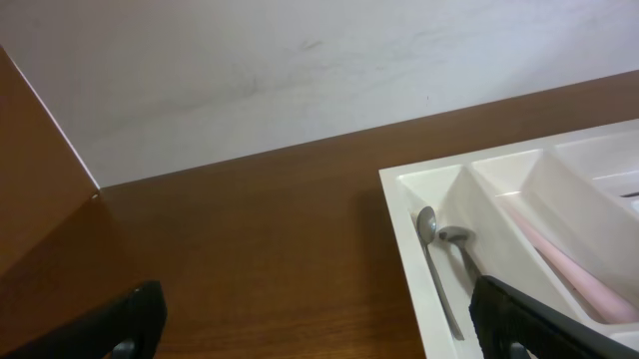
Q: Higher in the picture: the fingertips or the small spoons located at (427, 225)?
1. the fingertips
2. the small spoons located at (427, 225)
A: 2
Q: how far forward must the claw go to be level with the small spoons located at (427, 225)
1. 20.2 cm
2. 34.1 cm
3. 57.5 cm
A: 1
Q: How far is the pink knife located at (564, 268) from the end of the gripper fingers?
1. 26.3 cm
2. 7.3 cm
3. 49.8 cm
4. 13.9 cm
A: 1
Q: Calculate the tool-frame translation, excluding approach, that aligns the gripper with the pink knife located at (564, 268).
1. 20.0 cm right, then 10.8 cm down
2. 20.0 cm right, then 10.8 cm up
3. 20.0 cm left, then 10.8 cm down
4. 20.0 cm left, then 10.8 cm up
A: 1
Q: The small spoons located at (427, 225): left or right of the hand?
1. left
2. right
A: 2
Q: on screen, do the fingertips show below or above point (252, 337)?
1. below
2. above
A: 2
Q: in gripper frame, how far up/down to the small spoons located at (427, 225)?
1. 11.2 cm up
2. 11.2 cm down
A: 2
